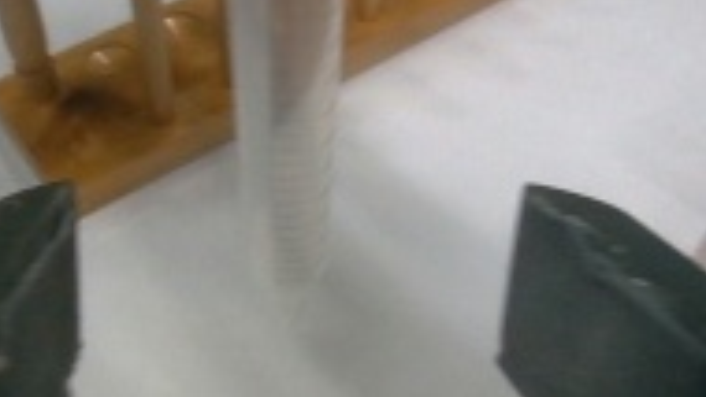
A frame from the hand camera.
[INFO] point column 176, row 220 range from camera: 264 mm
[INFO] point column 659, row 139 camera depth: 300 mm
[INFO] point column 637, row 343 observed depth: 85 mm
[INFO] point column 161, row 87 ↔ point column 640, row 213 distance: 159 mm
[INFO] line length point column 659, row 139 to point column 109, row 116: 190 mm
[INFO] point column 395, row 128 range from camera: 298 mm
